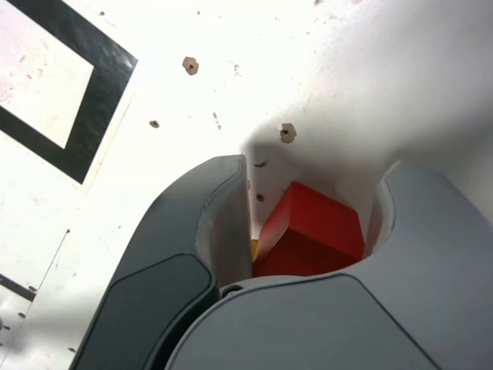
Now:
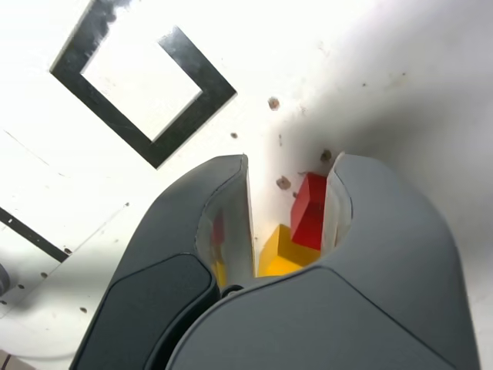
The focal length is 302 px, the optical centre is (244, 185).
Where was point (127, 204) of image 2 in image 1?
[68, 231]
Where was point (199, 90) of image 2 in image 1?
[91, 68]
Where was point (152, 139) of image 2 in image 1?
[65, 147]
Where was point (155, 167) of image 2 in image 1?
[80, 182]
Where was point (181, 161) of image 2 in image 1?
[105, 170]
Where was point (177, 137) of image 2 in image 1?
[89, 138]
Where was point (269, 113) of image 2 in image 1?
[188, 81]
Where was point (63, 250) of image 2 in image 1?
[28, 288]
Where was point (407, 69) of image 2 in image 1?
out of view
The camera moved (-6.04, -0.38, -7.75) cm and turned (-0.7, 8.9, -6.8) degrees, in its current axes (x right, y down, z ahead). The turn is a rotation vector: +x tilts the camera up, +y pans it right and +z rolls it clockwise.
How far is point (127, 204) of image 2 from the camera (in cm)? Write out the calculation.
In image 1: (68, 231)
Lens distortion: small
Without the rotation = (68, 231) rotated by (0.7, -8.9, 6.8) degrees = (-6, 206)
Shift in x = -6 - 127 = -133 px
Pixels from centre = -6 - 244 = -250 px
Depth = (focal length · move right - pixels from centre · move ahead) / shift = (302 · (-6.04) - (-250) · (-7.75)) / (-133) = (-1824.08 - 1937.5) / (-133) = -3761.58 / (-133) = 28.3 cm
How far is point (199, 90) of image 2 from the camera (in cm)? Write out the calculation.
In image 1: (91, 68)
Lens distortion: small
Without the rotation = (91, 68) rotated by (0.7, -8.9, 6.8) degrees = (43, 30)
Shift in x = 43 - 199 = -156 px
Pixels from centre = 43 - 244 = -201 px
Depth = (focal length · move right - pixels from centre · move ahead) / shift = (302 · (-6.04) - (-201) · (-7.75)) / (-156) = (-1824.08 - 1557.75) / (-156) = -3381.83 / (-156) = 21.7 cm
